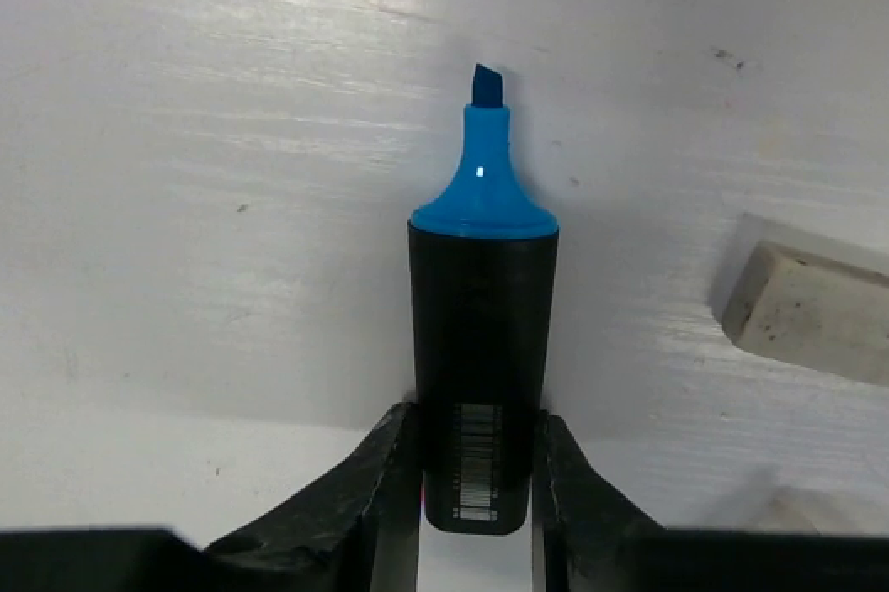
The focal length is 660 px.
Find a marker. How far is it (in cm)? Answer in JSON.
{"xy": [482, 241], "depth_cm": 11.5}
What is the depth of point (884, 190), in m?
0.126
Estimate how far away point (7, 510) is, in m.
0.163
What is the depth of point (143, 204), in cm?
12.8
